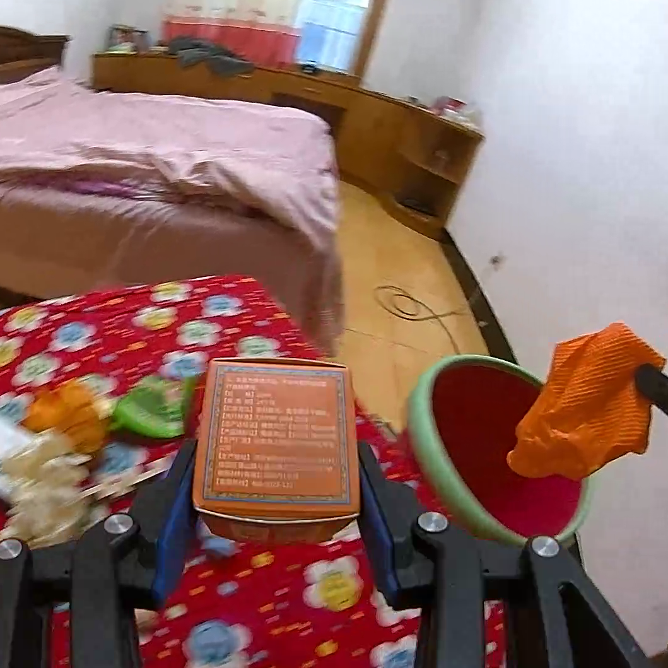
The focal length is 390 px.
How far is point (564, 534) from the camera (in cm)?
26.3
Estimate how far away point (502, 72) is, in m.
1.63
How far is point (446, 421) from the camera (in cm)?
45.6
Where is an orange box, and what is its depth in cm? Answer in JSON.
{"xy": [277, 463], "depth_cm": 9.6}
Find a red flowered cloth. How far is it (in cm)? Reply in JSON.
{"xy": [273, 649], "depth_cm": 17.9}
